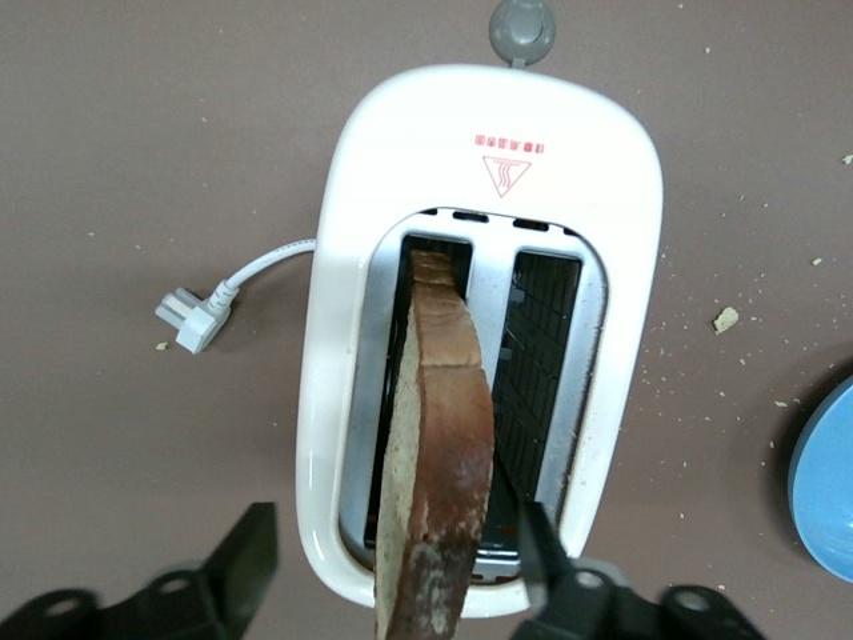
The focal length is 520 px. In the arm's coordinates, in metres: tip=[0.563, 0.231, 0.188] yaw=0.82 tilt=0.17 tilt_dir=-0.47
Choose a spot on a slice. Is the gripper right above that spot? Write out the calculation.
Slice: at (436, 472)
Where the gripper would land: (398, 521)
Offset right in the picture: about 0.010 m
Offset up in the picture: about 0.037 m
Picture right, in the arm's axes = (cos(yaw), sin(yaw)) = (cos(0.82), sin(0.82)) = (0.682, 0.731)
Picture up, in the arm's axes = (-sin(yaw), cos(yaw)) = (-0.731, 0.682)
Move = offset right * picture right + offset up * picture up = 0.010 * (0.682, 0.731) + 0.037 * (-0.731, 0.682) = (-0.020, 0.033) m
New position = tip + move = (0.563, 0.231) + (-0.020, 0.033) = (0.543, 0.264) m
Distance to move = sqrt((-0.020)^2 + 0.033^2) = 0.039 m
Lined up (within 0.02 m)? 0.039 >= 0.02, so no
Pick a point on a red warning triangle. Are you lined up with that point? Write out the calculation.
Red warning triangle: at (504, 170)
Where the gripper would land: (398, 521)
Offset right in the picture: about 0.039 m
Offset up in the picture: about 0.108 m
Picture right, in the arm's axes = (cos(yaw), sin(yaw)) = (cos(0.82), sin(0.82)) = (0.682, 0.731)
Picture up, in the arm's axes = (-sin(yaw), cos(yaw)) = (-0.731, 0.682)
Move = offset right * picture right + offset up * picture up = 0.039 * (0.682, 0.731) + 0.108 * (-0.731, 0.682) = (-0.052, 0.102) m
New position = tip + move = (0.563, 0.231) + (-0.052, 0.102) = (0.511, 0.333) m
Distance to move = sqrt((-0.052)^2 + 0.102^2) = 0.114 m
Lined up (within 0.02 m)? 0.114 >= 0.02, so no
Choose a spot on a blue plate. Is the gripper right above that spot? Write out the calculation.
Blue plate: at (821, 466)
Where the gripper would land: (398, 521)
Offset right in the picture: about 0.317 m
Offset up in the picture: about -0.105 m, ignoring height (the point only appears above the landing spot because of the viewpoint)
Picture right, in the arm's axes = (cos(yaw), sin(yaw)) = (cos(0.82), sin(0.82)) = (0.682, 0.731)
Picture up, in the arm's axes = (-sin(yaw), cos(yaw)) = (-0.731, 0.682)
Move = offset right * picture right + offset up * picture up = 0.317 * (0.682, 0.731) + (-0.105) * (-0.731, 0.682) = (0.293, 0.160) m
New position = tip + move = (0.563, 0.231) + (0.293, 0.160) = (0.856, 0.391) m
Distance to move = sqrt(0.293^2 + 0.160^2) = 0.334 m
Lined up (within 0.02 m)? 0.334 >= 0.02, so no
